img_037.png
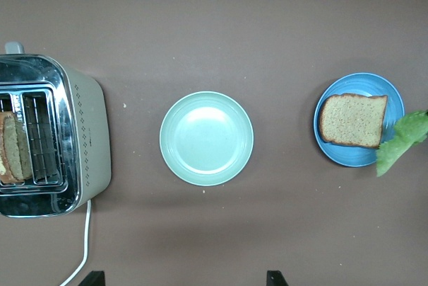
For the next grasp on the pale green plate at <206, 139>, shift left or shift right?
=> right
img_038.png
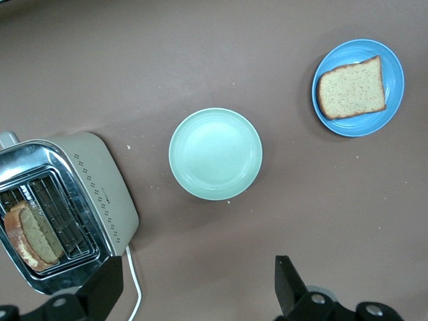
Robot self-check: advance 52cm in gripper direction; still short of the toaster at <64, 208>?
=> no
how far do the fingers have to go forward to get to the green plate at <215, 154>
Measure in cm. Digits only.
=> 40.7
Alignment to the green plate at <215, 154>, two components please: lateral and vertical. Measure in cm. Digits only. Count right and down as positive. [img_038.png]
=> [0.8, -4.6]
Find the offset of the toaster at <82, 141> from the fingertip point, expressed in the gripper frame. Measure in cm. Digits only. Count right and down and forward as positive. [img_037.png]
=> [-18.7, -8.8, 28.4]
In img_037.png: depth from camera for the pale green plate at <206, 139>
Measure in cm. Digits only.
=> 59.2
